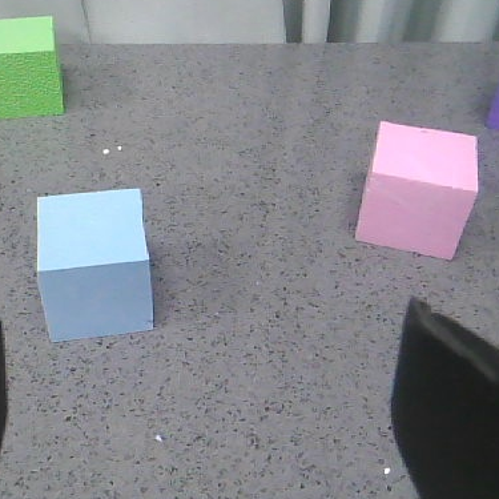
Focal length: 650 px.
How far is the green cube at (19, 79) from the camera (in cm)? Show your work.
True span ~ 8.1 cm
Edges: (14, 19), (22, 116)
Span in pixels = sqrt((22 - 14)**2 + (116 - 19)**2) = 97 px
Distance from the camera = focal length * true span / span in pixels = 650 * 8.1 / 97 = 54.3 cm
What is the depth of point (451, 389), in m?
0.091
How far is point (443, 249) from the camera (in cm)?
42.2
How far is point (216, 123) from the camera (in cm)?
54.8
